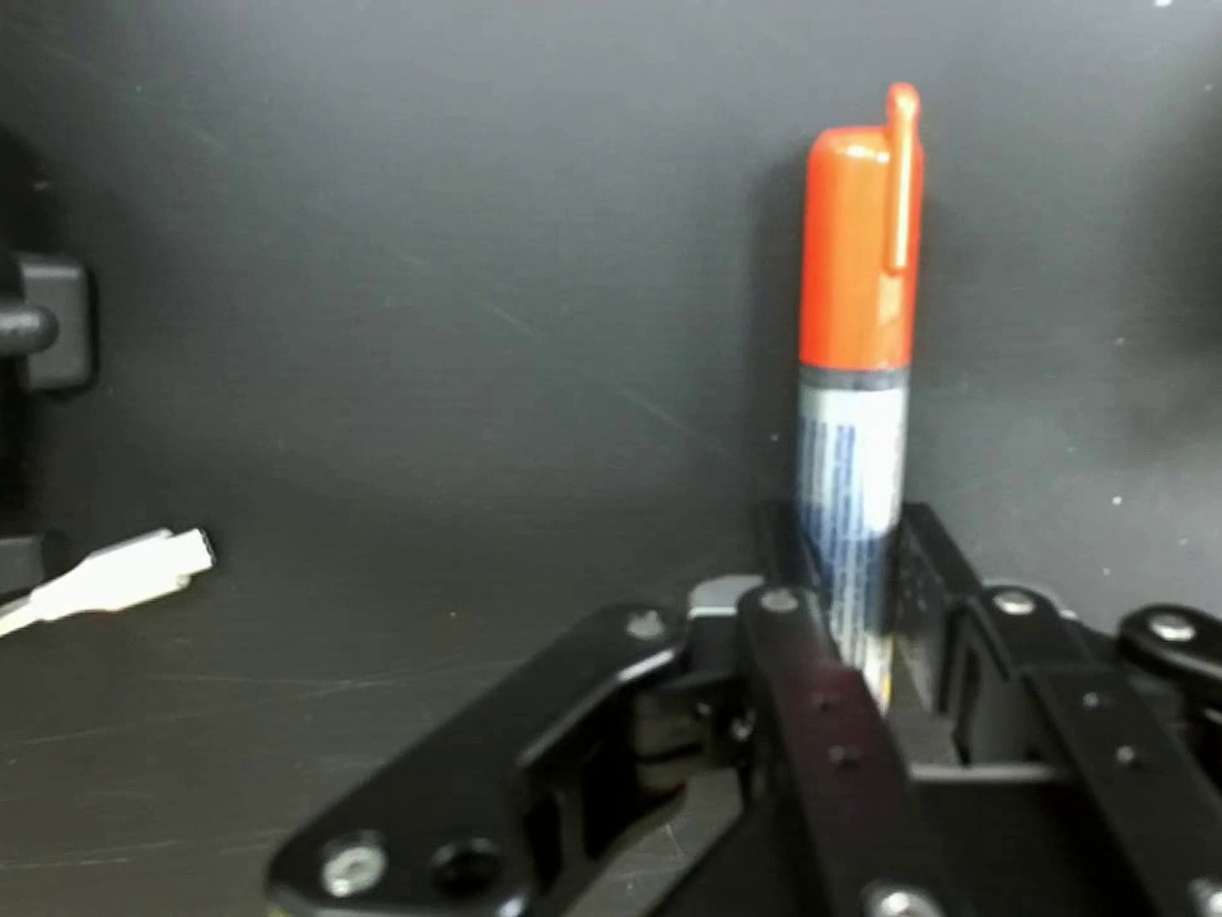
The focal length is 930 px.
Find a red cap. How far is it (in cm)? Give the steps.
Pixel: (864, 170)
Edges: (855, 369), (867, 126)
Apparent size = sqrt((867 - 855)^2 + (369 - 126)^2) = 243 px
Actual size: about 3.7 cm
Distance from the camera = focal length * actual size / apparent size = 930 * 3.7 / 243 = 14.2 cm
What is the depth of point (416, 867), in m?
0.08
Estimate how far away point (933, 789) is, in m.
0.09
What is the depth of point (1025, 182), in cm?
16.2
